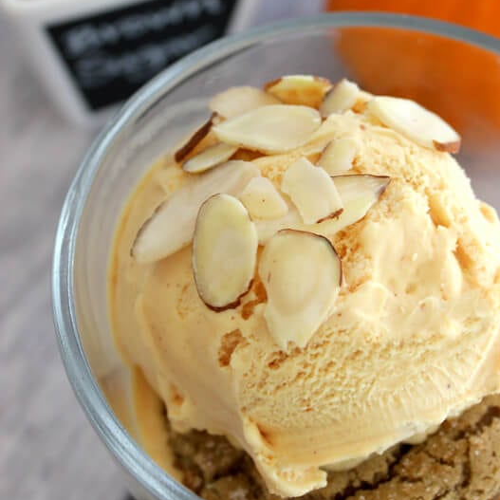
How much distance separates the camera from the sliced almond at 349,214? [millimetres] 202
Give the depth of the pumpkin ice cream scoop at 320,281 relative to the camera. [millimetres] 195
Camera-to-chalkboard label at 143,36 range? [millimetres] 318
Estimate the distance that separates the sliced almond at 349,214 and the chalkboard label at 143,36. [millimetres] 126
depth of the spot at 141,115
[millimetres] 230
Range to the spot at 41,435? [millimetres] 275
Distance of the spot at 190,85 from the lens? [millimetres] 235
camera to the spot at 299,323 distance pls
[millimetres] 196
